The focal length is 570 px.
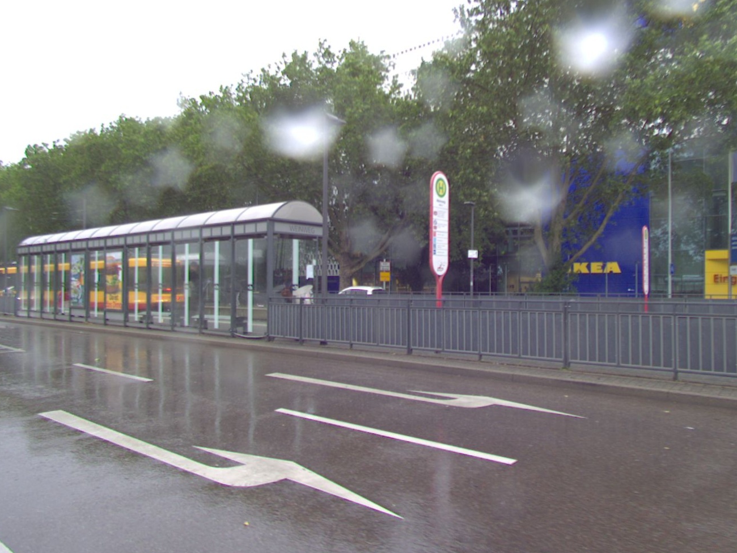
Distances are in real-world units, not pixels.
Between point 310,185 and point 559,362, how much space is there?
1304 inches

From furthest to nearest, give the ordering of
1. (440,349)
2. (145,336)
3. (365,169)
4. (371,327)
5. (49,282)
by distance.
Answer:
(365,169), (49,282), (145,336), (371,327), (440,349)

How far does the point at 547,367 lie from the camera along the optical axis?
8.11 m

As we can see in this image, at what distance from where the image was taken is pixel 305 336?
38.3ft

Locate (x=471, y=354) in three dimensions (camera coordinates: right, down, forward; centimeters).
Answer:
(165, 120, 893)

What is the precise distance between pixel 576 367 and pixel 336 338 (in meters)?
4.71

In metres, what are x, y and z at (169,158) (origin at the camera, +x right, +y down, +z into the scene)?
(-15.35, -8.83, 44.00)

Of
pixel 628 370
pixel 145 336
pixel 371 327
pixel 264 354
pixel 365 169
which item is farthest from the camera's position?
pixel 365 169

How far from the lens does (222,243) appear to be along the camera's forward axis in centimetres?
1682

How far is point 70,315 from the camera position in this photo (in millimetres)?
19909

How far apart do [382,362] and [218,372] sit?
5.92 meters

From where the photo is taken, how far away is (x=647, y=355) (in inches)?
285

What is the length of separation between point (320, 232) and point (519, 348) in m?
6.55

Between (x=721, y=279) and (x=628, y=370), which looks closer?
(x=628, y=370)

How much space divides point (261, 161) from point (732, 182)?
95.3 feet

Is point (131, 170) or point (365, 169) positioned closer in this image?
point (365, 169)

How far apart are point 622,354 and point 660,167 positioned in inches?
1213

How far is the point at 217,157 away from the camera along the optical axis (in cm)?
3891

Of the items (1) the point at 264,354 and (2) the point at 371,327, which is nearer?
(2) the point at 371,327

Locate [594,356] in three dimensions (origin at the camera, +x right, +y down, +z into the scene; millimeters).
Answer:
(3095, 1065, 7666)

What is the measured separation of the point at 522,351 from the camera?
329 inches

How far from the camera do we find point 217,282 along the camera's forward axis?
1398cm

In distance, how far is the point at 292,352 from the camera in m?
10.9
